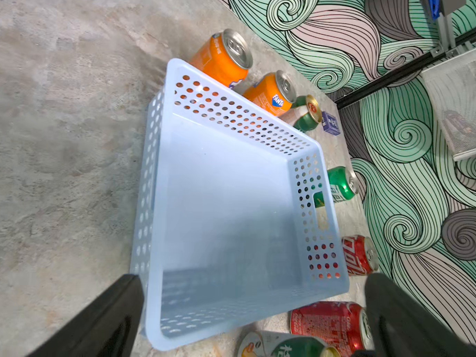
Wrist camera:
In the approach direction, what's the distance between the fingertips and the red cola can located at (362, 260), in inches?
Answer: 8.4 in
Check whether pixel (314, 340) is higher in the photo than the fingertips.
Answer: no
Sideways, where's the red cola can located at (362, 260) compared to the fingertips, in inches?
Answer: right 7.3 in
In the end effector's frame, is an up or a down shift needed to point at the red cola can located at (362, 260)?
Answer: down
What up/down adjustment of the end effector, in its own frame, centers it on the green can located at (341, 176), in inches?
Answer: down 6.0 in
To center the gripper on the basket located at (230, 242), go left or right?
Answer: left
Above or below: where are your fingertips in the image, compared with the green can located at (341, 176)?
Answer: below
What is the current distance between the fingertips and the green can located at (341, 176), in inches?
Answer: 15.4 in
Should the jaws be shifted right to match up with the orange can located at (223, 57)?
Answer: no
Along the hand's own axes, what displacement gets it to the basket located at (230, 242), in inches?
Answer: left 1.2 in; down 6.6 in; forward 7.1 in
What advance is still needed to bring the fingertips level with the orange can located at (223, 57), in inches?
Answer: 9.6 in
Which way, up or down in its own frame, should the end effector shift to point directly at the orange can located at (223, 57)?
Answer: up
